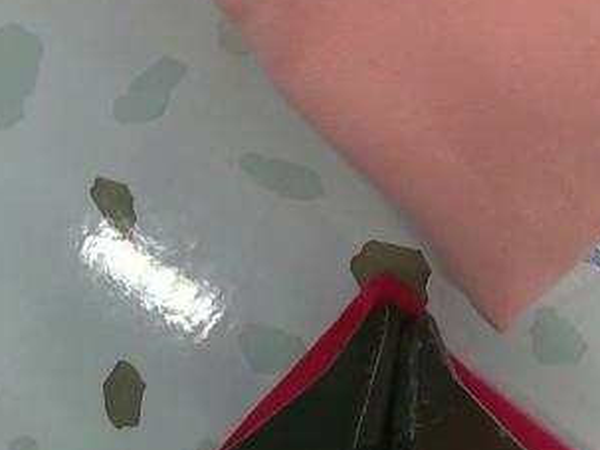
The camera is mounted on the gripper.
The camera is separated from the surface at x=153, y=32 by 6.0 inches.
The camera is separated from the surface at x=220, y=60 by 6.0 inches.
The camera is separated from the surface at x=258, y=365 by 6.3 inches.
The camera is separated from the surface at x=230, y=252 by 6.2 inches.
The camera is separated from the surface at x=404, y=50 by 4.8 inches.
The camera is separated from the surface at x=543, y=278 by 5.0 inches.
